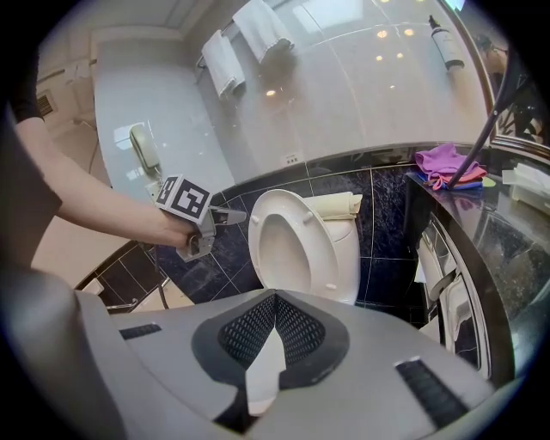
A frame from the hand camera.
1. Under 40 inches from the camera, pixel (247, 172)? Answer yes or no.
Yes
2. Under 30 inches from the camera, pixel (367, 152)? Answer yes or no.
Yes
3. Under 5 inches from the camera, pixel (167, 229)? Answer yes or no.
No
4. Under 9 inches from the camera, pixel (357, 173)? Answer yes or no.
No
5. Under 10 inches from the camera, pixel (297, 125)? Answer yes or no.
No
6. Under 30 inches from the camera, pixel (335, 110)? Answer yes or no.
Yes
